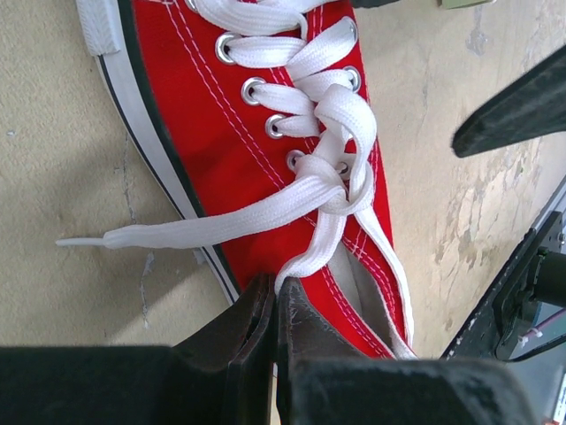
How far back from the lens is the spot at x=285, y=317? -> 3.7 in
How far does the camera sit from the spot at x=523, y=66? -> 14.1 in
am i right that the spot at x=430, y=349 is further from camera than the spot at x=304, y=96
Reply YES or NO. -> YES
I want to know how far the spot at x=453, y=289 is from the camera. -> 13.2 in
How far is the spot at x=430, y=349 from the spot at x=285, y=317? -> 10.9 in
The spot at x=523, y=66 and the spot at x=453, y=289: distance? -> 8.9 in
